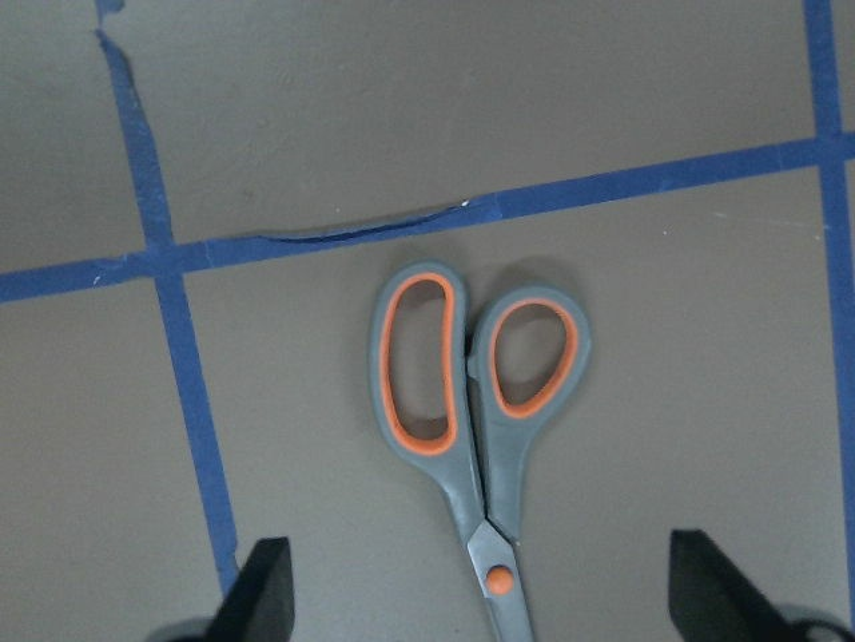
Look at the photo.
How far does the scissors at pixel (485, 520) sit from the gripper fingertips? Use cm.
6.5
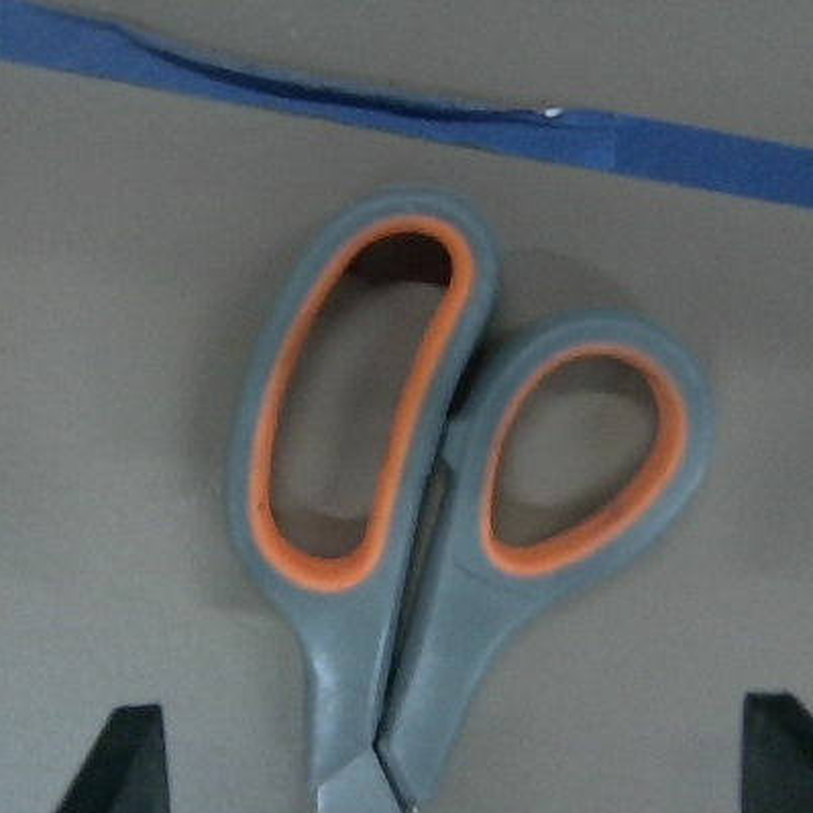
How far does the scissors at pixel (388, 706) sit from the gripper fingertips? Use cm.
1.1
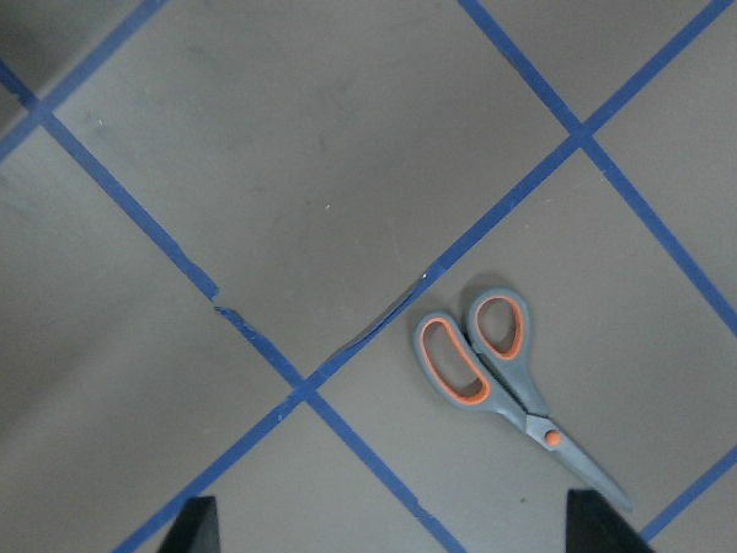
How far does the scissors at pixel (503, 388) sit from the gripper fingertips? Use cm.
22.5
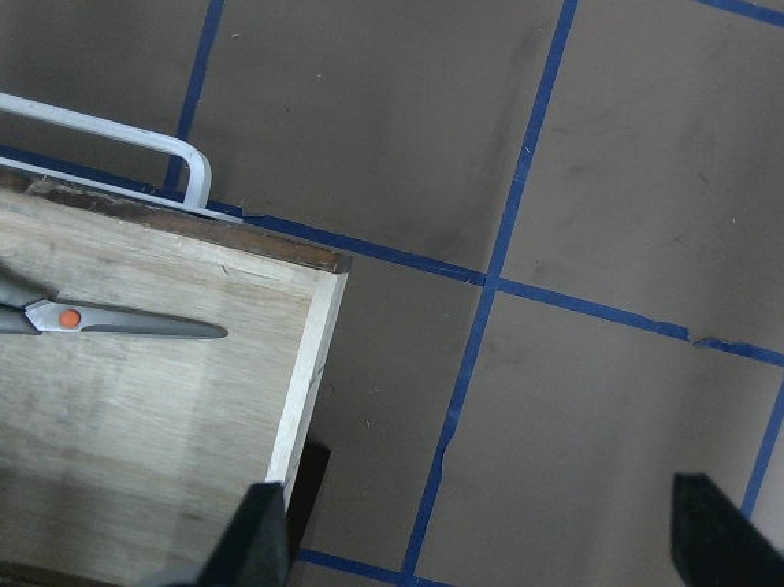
How far does the scissors at pixel (21, 307) sit from the gripper fingertips? Use cm.
28.7
